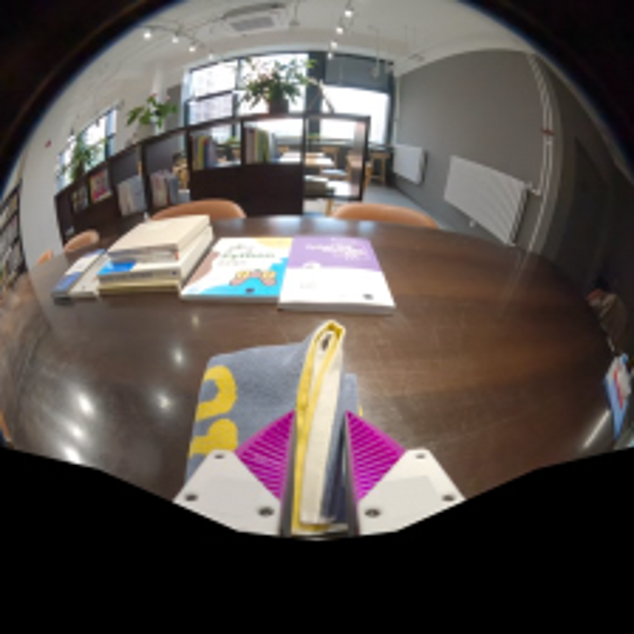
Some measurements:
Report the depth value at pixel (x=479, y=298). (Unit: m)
roughly 0.450 meters
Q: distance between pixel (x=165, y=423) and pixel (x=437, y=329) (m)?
roughly 0.415 meters
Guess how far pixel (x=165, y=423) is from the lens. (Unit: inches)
roughly 9.1 inches
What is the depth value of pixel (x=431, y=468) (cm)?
roughly 8.0 centimeters
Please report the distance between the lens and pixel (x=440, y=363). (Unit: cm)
roughly 32.0 centimeters
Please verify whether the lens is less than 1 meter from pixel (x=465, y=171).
no
